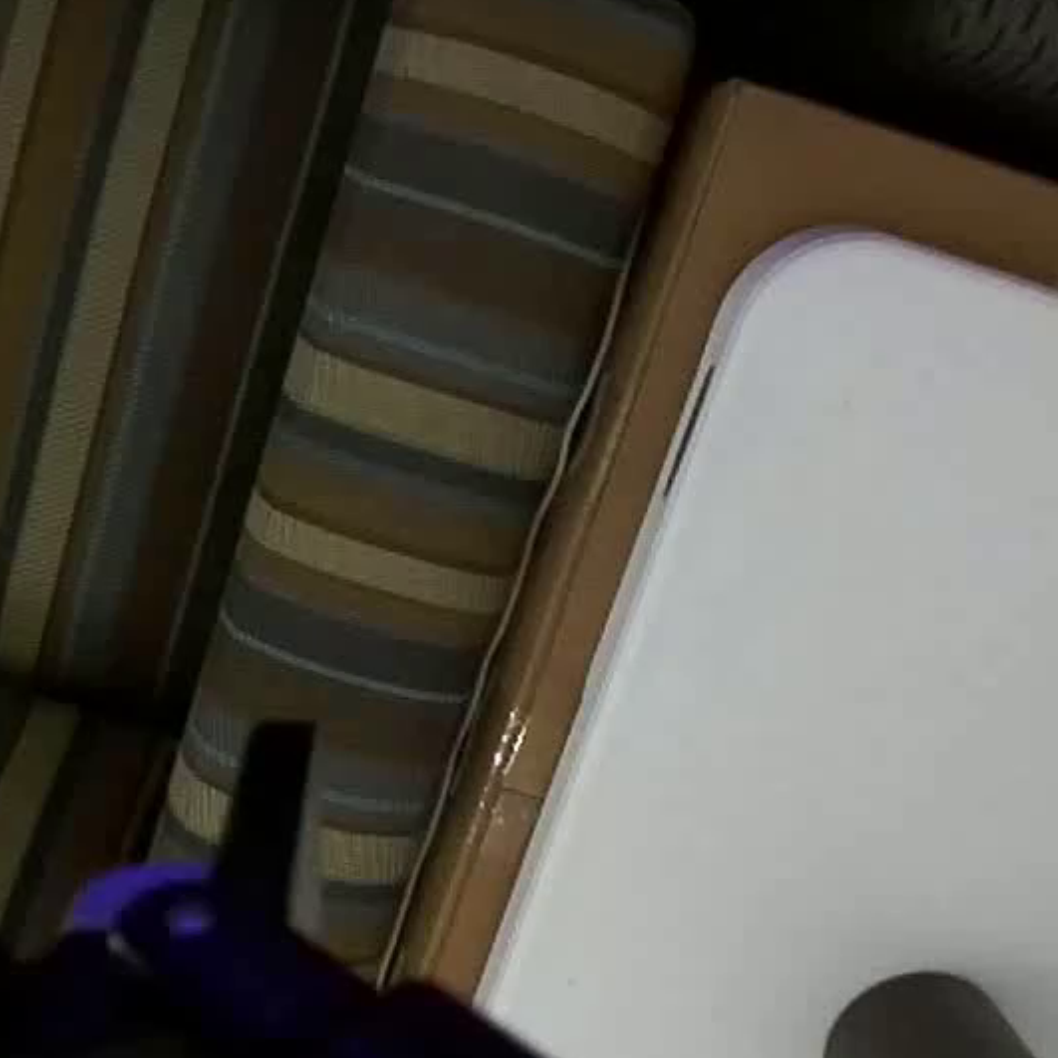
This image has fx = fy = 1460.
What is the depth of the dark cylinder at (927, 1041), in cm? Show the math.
Actual span ≈ 8.2 cm
Endpoints: (827, 1041), (1021, 1041)
Span in pixels = 1021 - 827 = 194 px
Depth = focal length * actual span / span in pixels = 1460 * 8.2 / 194 = 61.7 cm
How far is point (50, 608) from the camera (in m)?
0.867
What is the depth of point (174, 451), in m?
0.840
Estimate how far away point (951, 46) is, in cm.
60.6
